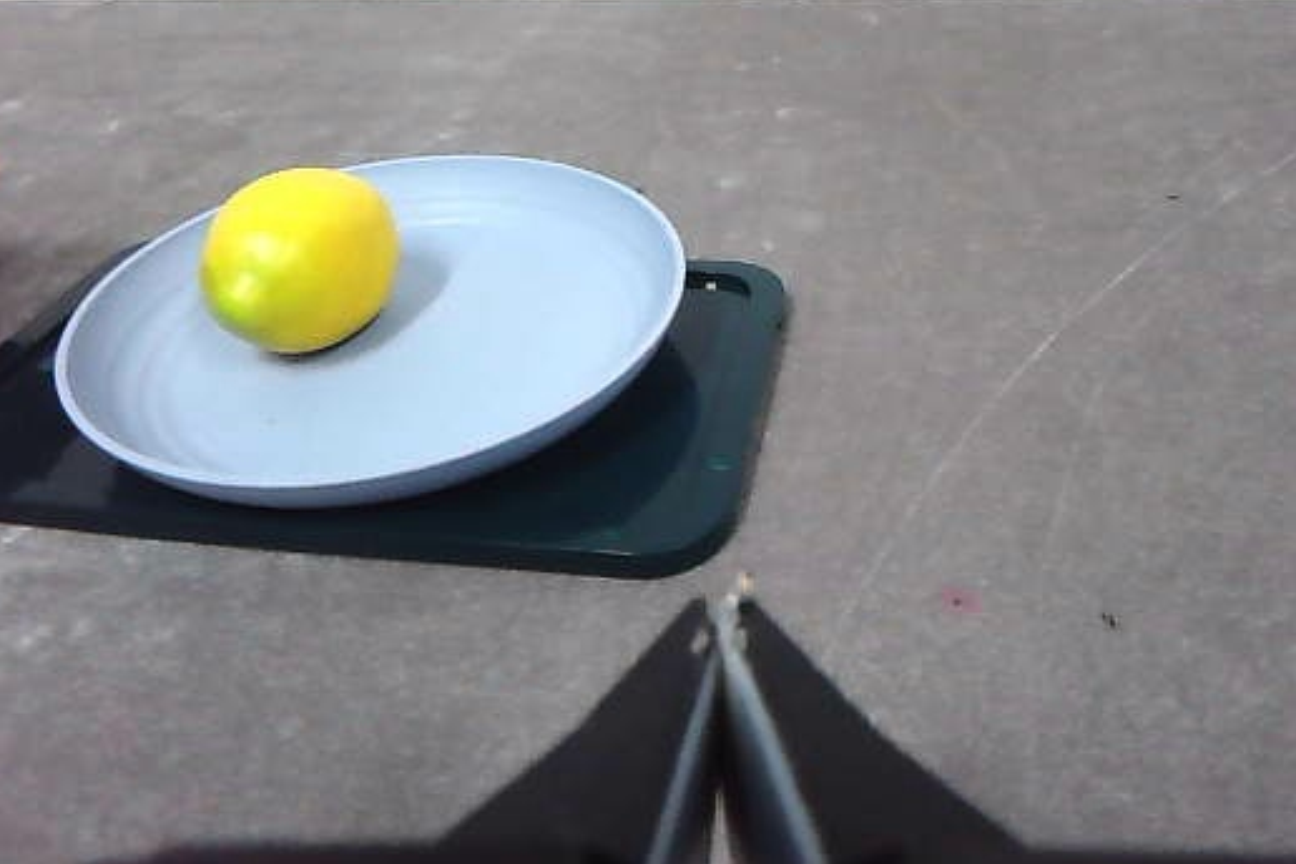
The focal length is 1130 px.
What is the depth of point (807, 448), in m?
0.35
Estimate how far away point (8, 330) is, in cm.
42.5
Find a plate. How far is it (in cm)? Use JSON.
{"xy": [541, 272], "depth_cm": 41.8}
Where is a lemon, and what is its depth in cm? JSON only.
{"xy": [302, 249], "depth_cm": 35.7}
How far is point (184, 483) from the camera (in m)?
0.31
